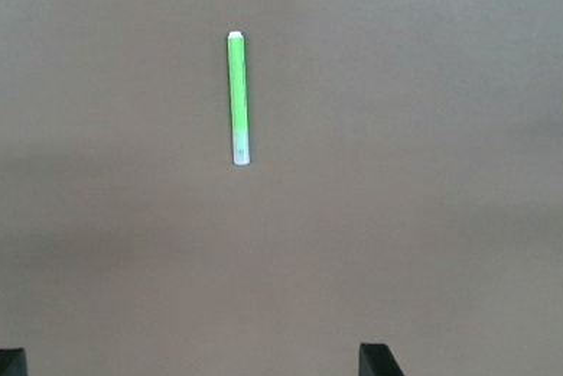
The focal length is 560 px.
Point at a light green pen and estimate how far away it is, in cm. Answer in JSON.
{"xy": [234, 39], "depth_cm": 54.9}
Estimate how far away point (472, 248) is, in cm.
59.1
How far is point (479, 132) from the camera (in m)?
0.571
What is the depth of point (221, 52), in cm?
56.0
